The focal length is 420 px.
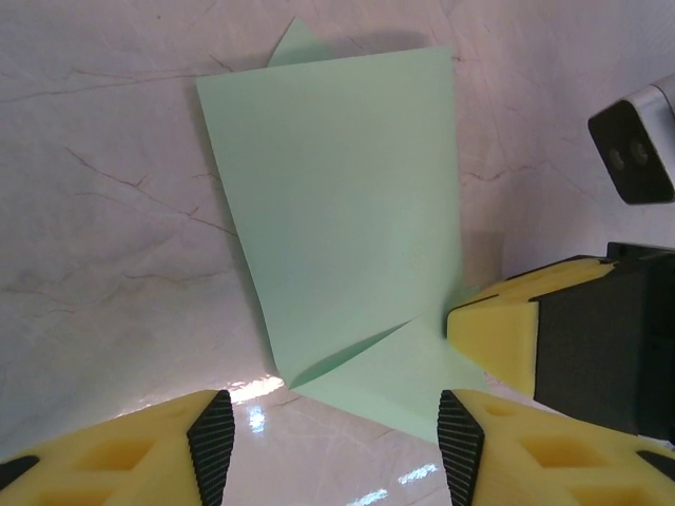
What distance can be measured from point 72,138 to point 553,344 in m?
0.153

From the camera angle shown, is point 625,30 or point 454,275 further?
point 625,30

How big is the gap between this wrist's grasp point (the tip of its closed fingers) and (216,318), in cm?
4.4

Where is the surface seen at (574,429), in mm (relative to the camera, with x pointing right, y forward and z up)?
(41, 69, -29)

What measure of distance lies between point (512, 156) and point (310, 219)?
0.114 metres

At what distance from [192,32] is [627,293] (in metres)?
0.150

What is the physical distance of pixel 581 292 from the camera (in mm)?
137

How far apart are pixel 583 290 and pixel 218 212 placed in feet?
0.391

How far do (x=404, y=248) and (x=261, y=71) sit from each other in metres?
0.079

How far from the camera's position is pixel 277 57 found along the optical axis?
0.385 ft

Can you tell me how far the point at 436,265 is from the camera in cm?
16.7

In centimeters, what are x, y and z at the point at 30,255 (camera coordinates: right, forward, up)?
(-6.5, 8.9, 0.0)

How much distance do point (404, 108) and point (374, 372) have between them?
0.319ft

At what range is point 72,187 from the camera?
9.2cm

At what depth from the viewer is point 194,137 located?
0.107 metres

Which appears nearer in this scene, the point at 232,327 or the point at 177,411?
the point at 177,411

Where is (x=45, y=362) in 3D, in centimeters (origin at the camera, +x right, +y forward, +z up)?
(-6.5, 9.3, -2.4)

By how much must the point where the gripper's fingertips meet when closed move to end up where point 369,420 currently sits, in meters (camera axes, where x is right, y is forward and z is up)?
(0.014, 0.063, -0.028)

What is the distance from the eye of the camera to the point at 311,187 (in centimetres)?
12.9

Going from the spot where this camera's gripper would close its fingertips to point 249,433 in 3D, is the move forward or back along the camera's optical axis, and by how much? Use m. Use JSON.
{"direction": "forward", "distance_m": 0.033}

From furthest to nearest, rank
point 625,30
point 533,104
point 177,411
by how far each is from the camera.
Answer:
point 625,30, point 533,104, point 177,411

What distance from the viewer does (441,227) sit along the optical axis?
16.7cm

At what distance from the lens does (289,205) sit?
0.411 feet

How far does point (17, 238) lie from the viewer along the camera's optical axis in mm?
87

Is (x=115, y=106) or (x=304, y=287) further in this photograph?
(x=304, y=287)

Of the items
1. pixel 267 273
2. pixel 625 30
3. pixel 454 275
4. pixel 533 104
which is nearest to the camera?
pixel 267 273

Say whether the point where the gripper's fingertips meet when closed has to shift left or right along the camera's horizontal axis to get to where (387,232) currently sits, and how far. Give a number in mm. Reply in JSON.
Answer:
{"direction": "right", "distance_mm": 19}
